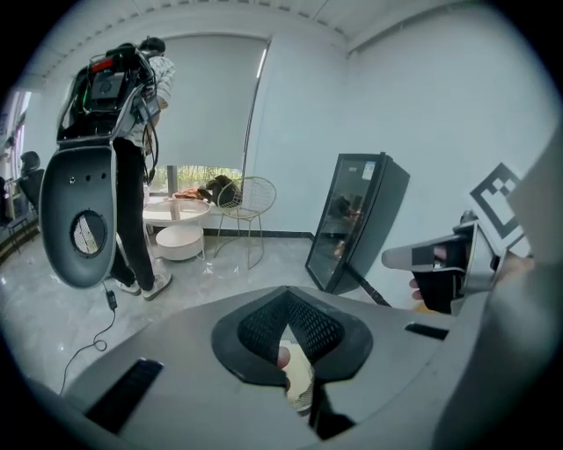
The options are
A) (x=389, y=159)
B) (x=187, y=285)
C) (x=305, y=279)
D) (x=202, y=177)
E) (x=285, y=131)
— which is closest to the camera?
(x=389, y=159)

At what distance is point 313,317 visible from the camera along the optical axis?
0.241ft

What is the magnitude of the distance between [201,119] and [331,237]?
1.69 m

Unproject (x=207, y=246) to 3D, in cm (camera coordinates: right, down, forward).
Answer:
(-80.0, 24.7, 124.3)

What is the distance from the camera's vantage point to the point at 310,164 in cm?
143.4

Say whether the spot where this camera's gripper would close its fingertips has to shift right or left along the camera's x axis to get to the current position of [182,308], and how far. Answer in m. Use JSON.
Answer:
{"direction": "left", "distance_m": 0.644}

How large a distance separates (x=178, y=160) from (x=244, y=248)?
4.038 feet

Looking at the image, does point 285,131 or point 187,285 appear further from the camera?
point 285,131

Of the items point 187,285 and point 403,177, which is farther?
point 187,285

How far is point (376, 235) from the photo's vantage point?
0.80 m

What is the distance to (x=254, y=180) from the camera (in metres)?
1.36

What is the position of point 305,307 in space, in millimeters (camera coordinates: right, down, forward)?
(14, 58, 81)

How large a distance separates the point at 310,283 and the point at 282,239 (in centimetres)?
73.5

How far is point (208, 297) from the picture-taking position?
2.463 ft

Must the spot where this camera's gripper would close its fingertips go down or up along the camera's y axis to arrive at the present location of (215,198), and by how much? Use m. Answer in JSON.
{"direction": "up", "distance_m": 0.307}

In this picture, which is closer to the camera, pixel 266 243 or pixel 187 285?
pixel 187 285

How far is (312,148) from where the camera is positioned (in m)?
1.36

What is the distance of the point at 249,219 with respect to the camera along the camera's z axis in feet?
3.49

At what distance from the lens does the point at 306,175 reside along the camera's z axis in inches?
58.08

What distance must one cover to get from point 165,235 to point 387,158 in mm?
1715

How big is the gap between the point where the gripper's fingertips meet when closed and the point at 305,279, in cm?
107.9

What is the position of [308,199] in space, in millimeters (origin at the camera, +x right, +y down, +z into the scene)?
(288, -291, 1601)

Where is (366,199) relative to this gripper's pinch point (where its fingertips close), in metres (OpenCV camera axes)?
(0.440, -0.179, 0.550)

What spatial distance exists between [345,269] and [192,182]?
178.2 cm

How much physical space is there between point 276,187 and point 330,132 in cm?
91.0

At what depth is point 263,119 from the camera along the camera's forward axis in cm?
113.0

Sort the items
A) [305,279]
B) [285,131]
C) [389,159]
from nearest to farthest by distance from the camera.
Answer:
1. [389,159]
2. [305,279]
3. [285,131]
